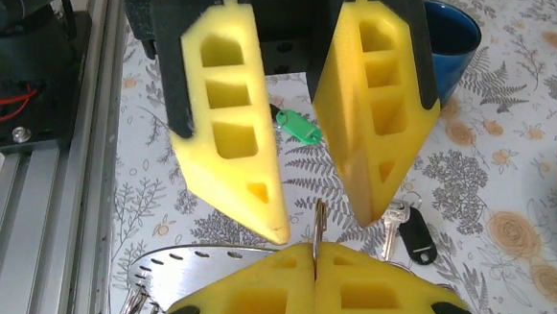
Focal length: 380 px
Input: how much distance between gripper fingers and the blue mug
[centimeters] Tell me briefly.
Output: roughly 33.4 centimetres
